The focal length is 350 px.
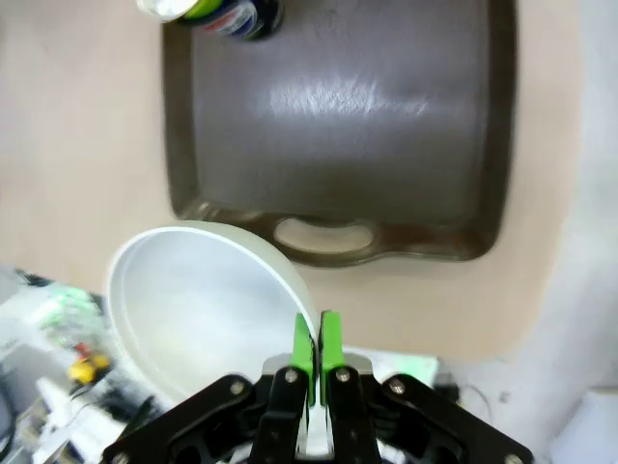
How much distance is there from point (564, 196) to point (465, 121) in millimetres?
109

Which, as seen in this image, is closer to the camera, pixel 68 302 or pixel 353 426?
pixel 353 426

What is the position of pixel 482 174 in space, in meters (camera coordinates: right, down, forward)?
(0.133, -0.051, 0.252)

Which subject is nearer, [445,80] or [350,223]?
[445,80]

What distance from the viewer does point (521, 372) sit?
1275 mm

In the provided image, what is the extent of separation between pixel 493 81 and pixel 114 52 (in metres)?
0.362

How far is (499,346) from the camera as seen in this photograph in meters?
0.309

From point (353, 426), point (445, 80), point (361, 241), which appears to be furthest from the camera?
point (361, 241)

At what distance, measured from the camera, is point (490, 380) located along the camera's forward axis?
4.369 ft

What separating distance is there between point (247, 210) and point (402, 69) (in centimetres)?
18.2

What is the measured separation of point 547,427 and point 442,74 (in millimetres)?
1941

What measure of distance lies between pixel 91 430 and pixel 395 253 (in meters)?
1.130

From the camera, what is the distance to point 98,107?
1.057 feet

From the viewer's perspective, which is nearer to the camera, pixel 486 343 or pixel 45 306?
pixel 486 343

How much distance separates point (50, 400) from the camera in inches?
34.10

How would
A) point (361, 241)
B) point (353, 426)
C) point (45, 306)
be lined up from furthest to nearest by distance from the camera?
1. point (45, 306)
2. point (361, 241)
3. point (353, 426)

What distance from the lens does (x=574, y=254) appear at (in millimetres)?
974

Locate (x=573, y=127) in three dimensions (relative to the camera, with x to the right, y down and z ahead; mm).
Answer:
(209, -91, 218)

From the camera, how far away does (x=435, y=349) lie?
329mm

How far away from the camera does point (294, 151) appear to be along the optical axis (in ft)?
0.936

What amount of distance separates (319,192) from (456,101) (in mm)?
135

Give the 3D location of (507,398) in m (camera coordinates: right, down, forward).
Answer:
(0.904, 0.742, 1.346)

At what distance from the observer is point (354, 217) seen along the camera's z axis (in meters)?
0.294
